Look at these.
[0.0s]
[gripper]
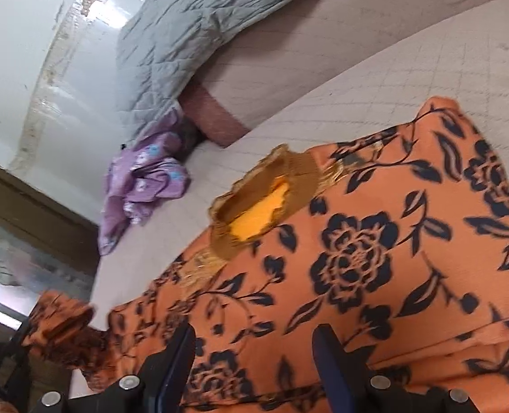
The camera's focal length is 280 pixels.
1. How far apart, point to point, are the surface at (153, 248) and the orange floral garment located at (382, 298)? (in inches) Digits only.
16.8
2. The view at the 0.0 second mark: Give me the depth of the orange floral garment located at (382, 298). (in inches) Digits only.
6.0
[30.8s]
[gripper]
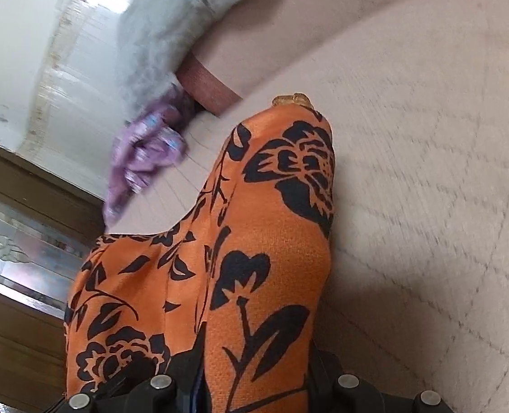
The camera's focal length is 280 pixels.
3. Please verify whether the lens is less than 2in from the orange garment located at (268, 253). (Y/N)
N
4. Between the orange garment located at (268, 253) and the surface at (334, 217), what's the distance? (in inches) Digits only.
4.8
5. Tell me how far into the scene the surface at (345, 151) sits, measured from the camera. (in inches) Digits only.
9.1
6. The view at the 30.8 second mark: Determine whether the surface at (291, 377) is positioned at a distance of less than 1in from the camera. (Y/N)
N
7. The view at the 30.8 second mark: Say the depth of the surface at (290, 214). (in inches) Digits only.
4.2
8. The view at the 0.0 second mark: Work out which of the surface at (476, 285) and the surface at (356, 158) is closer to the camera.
surface at (476, 285)
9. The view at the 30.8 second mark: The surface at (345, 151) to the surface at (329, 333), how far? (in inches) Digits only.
6.0
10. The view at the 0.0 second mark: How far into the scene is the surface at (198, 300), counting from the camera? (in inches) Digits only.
10.4
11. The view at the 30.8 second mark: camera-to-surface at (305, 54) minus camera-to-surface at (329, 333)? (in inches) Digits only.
10.9
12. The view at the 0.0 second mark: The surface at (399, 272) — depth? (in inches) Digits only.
6.1
